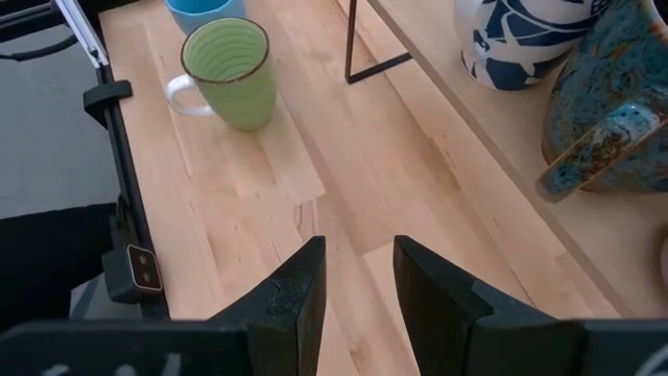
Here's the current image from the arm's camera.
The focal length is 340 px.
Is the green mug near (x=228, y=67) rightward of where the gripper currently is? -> No
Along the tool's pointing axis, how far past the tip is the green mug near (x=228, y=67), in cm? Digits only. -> 31
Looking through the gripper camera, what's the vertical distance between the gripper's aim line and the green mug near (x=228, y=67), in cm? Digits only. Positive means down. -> -5
